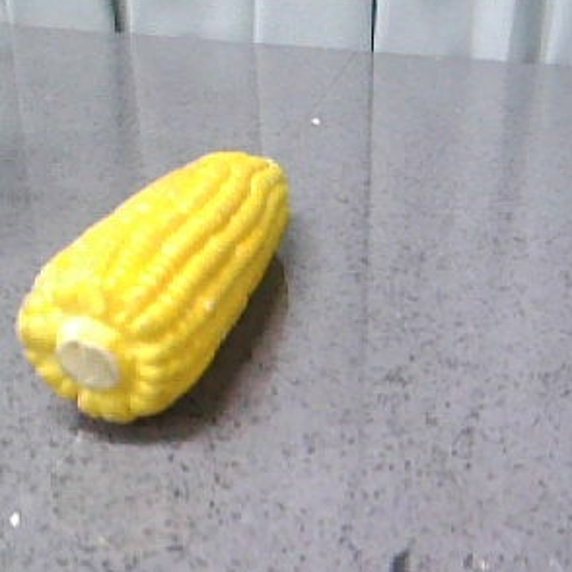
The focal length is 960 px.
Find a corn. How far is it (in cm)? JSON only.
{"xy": [129, 314], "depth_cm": 25.2}
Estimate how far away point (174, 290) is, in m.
0.26
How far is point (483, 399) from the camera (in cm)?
29.7
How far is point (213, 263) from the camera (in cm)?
28.3
